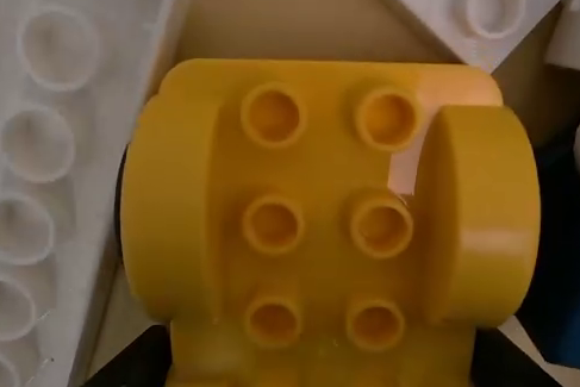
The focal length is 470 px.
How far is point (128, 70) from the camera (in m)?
0.080
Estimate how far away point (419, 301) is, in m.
0.073
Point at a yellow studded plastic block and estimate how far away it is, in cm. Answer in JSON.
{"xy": [323, 230], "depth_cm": 7.1}
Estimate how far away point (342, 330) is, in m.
0.075
